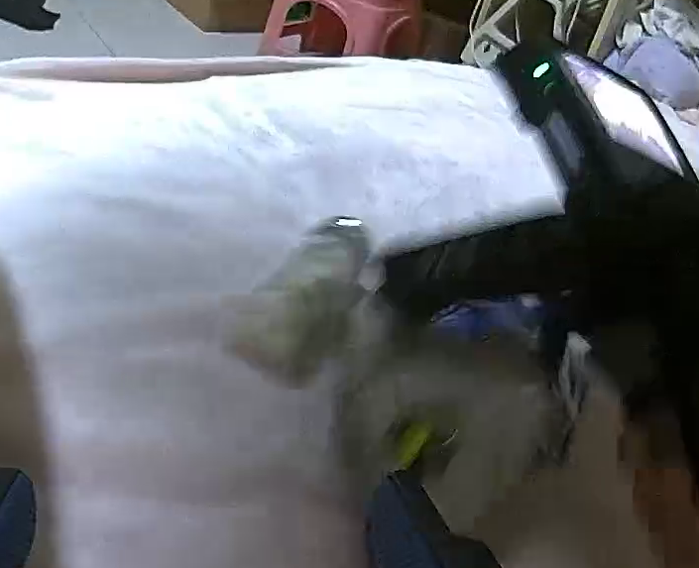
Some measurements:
Camera distance of the spot at pixel 313,542? Tell me briefly.
191 mm, roughly.
How far back from the lens is the spot at pixel 147,44? Answer in a sentence.
That's 1153 mm.
How far does the spot at pixel 72,0 lie from the point of view of this shot? Tell me briefly.
About 1272 mm.
In this image, is the spot at pixel 185,566 over 400 mm away from the camera? Yes or no?
No.
Checking: how far is the spot at pixel 518,232 from my camera right now? Answer in a sentence.
It's about 180 mm away.
